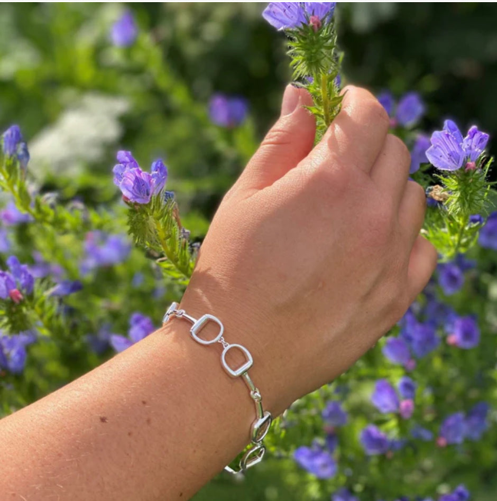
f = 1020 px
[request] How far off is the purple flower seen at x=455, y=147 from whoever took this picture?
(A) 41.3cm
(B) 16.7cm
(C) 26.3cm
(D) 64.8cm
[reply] (A)
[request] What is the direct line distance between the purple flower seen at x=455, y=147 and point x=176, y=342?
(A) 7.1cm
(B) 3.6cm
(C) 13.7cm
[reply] (C)
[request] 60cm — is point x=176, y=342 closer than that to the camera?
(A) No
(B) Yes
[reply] (B)
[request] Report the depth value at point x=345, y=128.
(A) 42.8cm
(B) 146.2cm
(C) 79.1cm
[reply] (A)
